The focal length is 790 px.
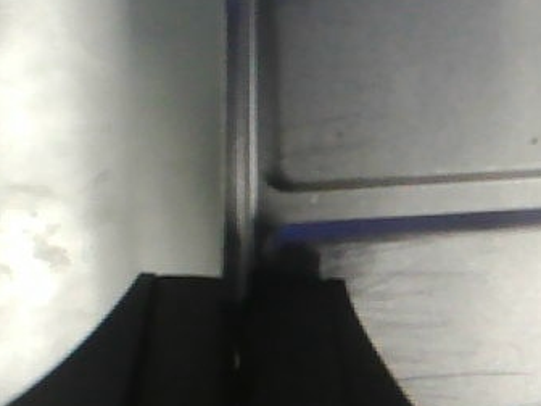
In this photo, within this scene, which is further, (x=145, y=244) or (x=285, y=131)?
(x=145, y=244)

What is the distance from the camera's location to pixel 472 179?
134mm

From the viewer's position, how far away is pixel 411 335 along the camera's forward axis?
13.9cm

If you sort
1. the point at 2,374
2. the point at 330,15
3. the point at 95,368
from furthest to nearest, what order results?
1. the point at 2,374
2. the point at 330,15
3. the point at 95,368

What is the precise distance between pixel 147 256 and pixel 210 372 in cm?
17.9

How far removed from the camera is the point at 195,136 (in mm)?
268

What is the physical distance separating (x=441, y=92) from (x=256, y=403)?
69 mm

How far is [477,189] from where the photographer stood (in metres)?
0.13

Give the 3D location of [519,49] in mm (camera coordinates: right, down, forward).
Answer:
(42, -26, 136)

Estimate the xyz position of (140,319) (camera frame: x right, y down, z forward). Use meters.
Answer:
(-0.016, 0.015, 0.100)

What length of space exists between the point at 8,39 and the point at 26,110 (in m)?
0.03

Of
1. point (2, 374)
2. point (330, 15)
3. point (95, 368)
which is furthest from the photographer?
point (2, 374)

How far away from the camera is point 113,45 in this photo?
10.69 inches

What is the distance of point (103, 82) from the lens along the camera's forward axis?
27.1cm

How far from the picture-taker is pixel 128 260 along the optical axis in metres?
0.27

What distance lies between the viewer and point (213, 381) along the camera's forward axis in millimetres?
90

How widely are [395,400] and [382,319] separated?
4.8cm

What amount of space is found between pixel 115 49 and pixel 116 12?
0.01 metres

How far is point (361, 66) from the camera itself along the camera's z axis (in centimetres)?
12.7

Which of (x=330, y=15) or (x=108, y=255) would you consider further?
(x=108, y=255)

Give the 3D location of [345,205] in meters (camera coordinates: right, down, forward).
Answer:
(0.012, 0.000, 0.127)

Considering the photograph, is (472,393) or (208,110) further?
(208,110)
